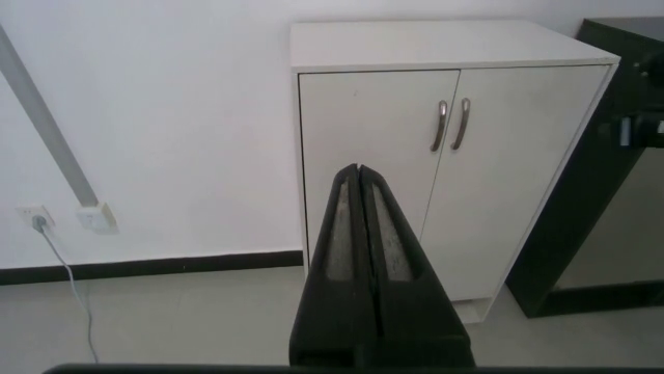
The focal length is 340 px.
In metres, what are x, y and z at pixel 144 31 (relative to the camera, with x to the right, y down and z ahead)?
(-0.370, -0.318, 0.677)

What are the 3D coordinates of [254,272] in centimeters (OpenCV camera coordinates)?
(-24.5, 26.6, 110.8)

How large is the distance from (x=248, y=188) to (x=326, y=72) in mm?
541

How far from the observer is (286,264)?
112.7cm

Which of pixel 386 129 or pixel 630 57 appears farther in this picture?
pixel 630 57

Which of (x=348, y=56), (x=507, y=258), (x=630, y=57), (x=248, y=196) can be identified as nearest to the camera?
(x=348, y=56)

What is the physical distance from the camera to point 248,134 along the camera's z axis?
32.89 inches

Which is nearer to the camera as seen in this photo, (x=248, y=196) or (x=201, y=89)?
(x=201, y=89)

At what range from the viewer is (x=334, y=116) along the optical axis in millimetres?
511

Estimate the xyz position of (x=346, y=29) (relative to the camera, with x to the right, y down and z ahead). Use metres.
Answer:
(0.031, -0.306, 0.646)

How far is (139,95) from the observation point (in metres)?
0.752

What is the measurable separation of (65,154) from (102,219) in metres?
0.202

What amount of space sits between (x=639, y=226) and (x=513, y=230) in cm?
33.6

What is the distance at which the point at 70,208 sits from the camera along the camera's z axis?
91.9 cm

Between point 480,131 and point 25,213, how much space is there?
114.7 cm

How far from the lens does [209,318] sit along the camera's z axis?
1.000m

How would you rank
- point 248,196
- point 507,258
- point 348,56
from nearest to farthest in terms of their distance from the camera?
1. point 348,56
2. point 507,258
3. point 248,196

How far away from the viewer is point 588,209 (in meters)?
0.756

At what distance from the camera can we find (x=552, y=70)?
52.1cm

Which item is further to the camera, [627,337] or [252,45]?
[627,337]

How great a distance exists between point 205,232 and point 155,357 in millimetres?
350

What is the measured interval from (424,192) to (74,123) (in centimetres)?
79.2

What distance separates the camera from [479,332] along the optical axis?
977 mm
